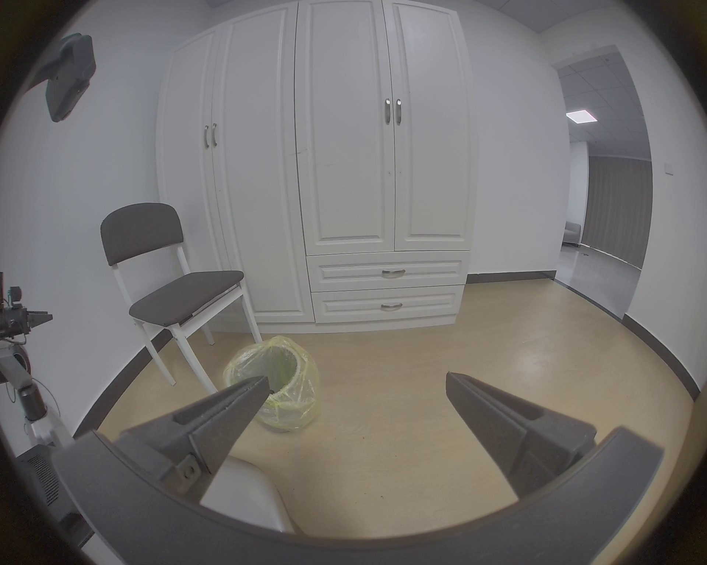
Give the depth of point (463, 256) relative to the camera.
85.5 cm
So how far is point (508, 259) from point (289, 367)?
187.6 cm
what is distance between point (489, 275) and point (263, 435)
191.1 cm
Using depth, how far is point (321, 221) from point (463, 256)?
69.0 cm
